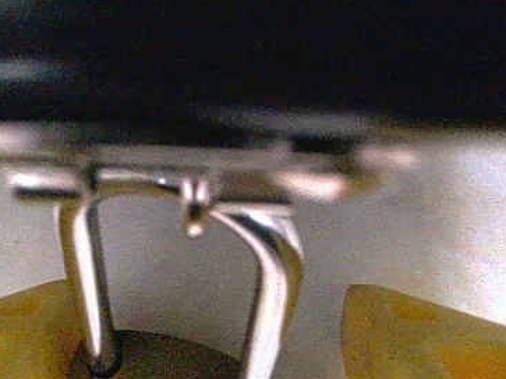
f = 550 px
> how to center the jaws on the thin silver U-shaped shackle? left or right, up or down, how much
left: 1.8 cm; up: 1.3 cm
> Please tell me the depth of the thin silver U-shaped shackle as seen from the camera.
8.0 cm
